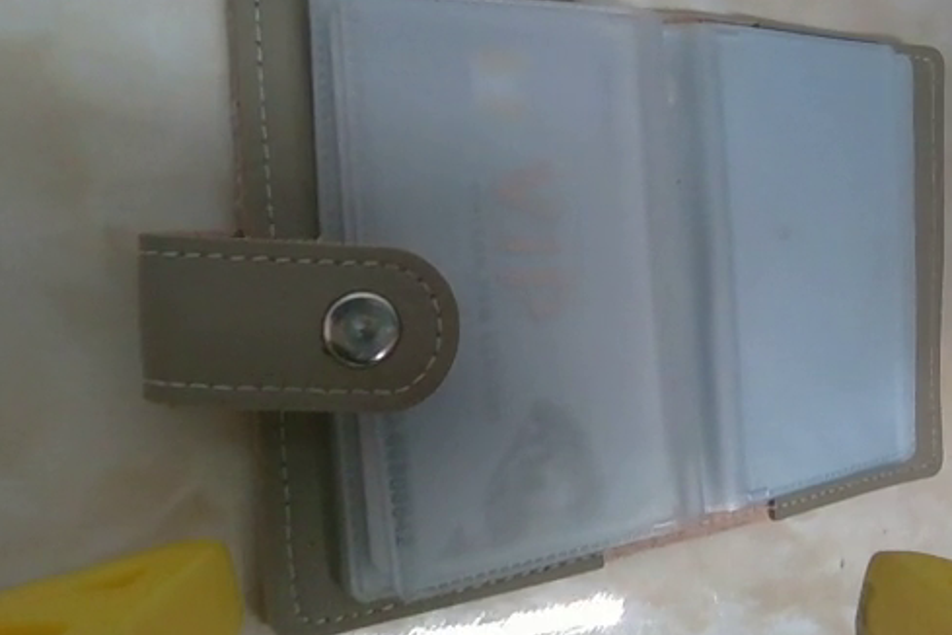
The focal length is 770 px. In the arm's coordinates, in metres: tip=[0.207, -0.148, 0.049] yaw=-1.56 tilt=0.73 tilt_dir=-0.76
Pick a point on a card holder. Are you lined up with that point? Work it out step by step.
Card holder: at (676, 211)
Spot straight below the gripper: (446, 530)
Offset right in the image ≈ 0.044 m
Offset up in the image ≈ 0.054 m
Image right, in the arm's axes = (cos(yaw), sin(yaw)) = (cos(-1.56), sin(-1.56)) = (0.011, -1.000)
Image up, in the arm's axes = (-sin(yaw), cos(yaw)) = (1.000, 0.011)
Move = offset right * image right + offset up * image up = 0.044 * (0.011, -1.000) + 0.054 * (1.000, 0.011) = (0.054, -0.043) m
New position = tip + move = (0.207, -0.148) + (0.054, -0.043) = (0.261, -0.191) m
Distance to move = sqrt(0.054^2 + (-0.043)^2) = 0.069 m
Lined up (within 0.02 m)? 0.069 >= 0.02, so no
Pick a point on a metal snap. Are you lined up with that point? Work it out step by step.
Metal snap: at (359, 322)
Spot straight below the gripper: (446, 530)
Offset right in the image ≈ -0.020 m
Offset up in the image ≈ 0.032 m
Image right, in the arm's axes = (cos(yaw), sin(yaw)) = (cos(-1.56), sin(-1.56)) = (0.011, -1.000)
Image up, in the arm's axes = (-sin(yaw), cos(yaw)) = (1.000, 0.011)
Move = offset right * image right + offset up * image up = -0.020 * (0.011, -1.000) + 0.032 * (1.000, 0.011) = (0.032, 0.020) m
New position = tip + move = (0.207, -0.148) + (0.032, 0.020) = (0.239, -0.128) m
Distance to move = sqrt(0.032^2 + 0.020^2) = 0.038 m
Lined up (within 0.02 m)? 0.038 >= 0.02, so no
